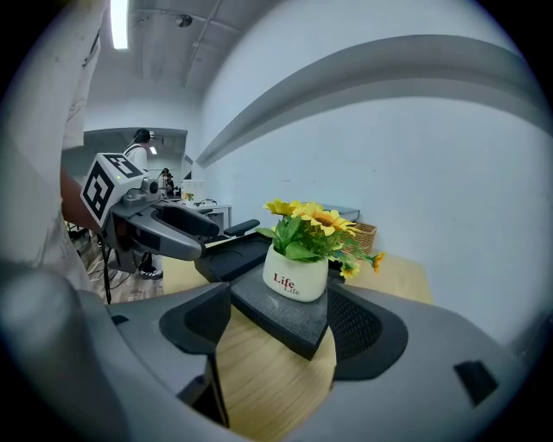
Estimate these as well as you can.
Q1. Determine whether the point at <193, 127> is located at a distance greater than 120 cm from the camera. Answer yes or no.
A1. yes

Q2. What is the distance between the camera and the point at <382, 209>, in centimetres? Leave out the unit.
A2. 40.5

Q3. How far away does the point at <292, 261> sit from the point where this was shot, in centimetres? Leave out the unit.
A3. 20.2

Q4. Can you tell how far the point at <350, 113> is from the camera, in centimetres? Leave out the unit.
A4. 42.1

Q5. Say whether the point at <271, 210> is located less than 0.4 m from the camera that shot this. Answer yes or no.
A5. yes

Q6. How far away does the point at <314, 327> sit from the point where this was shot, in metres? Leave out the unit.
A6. 0.159

